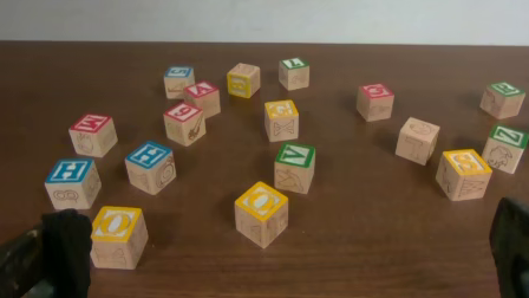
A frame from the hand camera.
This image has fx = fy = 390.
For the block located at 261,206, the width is 4 cm.
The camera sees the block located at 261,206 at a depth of 29 cm.
